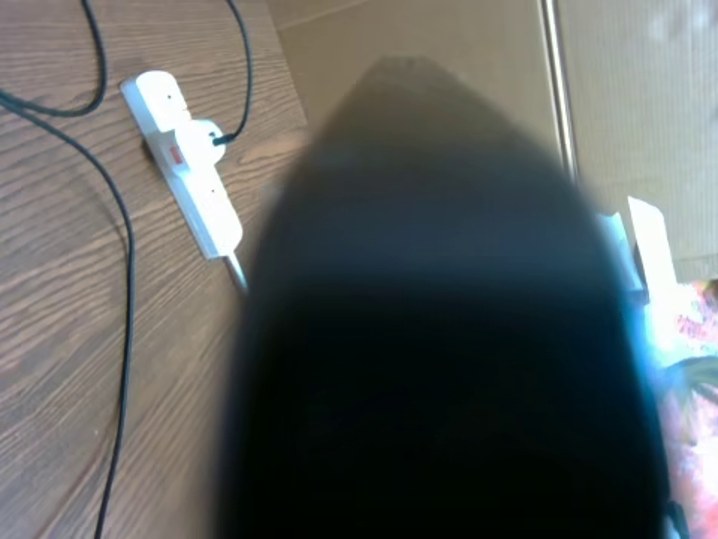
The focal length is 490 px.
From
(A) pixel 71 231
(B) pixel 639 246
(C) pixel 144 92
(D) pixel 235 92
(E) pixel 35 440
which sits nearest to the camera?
(E) pixel 35 440

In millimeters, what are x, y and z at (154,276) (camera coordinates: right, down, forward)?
(-207, 7, 517)

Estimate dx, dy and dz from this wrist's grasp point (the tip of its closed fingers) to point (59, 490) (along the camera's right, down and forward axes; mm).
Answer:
(-239, 137, 301)

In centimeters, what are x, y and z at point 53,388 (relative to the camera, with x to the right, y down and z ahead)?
(-24.0, 9.4, 40.5)

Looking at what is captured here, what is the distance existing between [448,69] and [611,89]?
0.264 metres

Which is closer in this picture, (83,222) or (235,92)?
(83,222)

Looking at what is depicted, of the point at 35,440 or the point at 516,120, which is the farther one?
the point at 516,120

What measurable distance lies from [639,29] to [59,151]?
774mm

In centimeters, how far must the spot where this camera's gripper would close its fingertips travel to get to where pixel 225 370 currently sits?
53.0

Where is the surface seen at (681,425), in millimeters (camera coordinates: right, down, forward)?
(718, 349, 1012)

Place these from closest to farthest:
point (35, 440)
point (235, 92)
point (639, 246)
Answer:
point (35, 440) → point (235, 92) → point (639, 246)

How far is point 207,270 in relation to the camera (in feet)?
1.934

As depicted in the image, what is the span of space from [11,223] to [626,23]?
0.809 metres

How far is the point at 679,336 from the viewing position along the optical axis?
908 mm

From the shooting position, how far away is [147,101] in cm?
51.5

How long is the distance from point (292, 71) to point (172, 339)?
0.554 meters

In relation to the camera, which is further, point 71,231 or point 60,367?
point 71,231

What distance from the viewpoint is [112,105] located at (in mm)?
502

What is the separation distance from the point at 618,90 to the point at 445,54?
28.5cm

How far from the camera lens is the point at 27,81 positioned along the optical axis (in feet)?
1.396

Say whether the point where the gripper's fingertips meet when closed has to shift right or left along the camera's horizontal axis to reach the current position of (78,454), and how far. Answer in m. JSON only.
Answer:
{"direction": "left", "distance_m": 0.234}

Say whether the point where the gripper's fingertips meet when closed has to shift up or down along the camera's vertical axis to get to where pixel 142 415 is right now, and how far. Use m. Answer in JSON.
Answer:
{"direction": "down", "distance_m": 0.103}

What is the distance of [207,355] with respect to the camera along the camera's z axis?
56.7cm

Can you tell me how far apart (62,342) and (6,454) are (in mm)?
88

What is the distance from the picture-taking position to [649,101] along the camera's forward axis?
733 mm

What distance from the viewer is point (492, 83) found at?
78.6 centimetres

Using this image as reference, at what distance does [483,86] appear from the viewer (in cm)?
79.3
